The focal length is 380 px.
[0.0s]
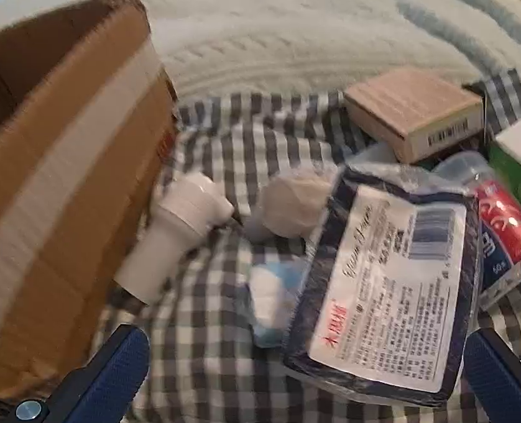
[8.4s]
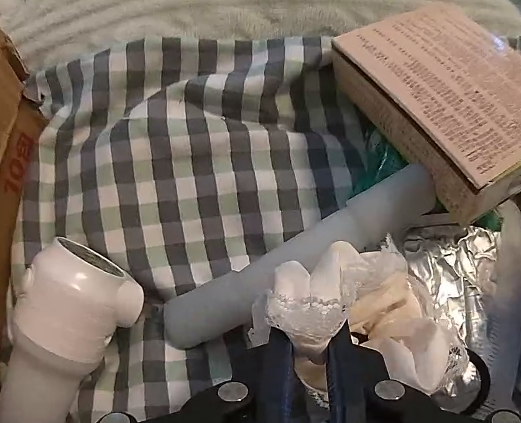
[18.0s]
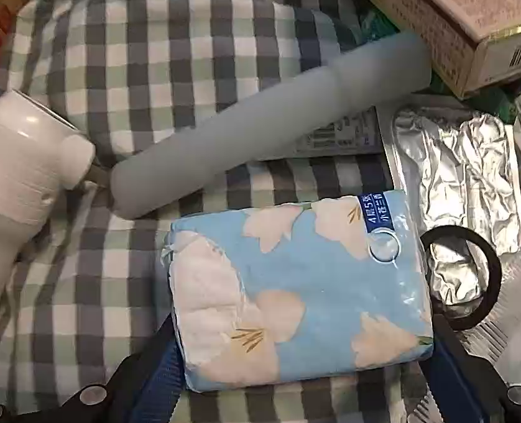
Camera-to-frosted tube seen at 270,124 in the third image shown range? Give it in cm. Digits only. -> 12.7
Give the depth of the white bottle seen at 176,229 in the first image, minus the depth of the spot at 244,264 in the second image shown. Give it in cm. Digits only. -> 8.3
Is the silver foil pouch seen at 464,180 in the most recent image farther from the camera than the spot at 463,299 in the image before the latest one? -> No.
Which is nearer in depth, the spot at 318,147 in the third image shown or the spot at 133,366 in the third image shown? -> spot at 133,366 in the third image shown
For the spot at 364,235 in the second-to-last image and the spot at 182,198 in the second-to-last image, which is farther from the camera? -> spot at 182,198 in the second-to-last image
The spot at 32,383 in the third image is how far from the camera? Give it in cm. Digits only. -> 10.5
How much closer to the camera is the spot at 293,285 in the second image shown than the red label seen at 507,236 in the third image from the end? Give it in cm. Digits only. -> 6.4
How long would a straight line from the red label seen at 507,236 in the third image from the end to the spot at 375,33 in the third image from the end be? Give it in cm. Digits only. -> 28.1
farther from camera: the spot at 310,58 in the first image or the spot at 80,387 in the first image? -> spot at 310,58 in the first image
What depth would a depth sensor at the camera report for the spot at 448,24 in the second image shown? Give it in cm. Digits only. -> 15.5
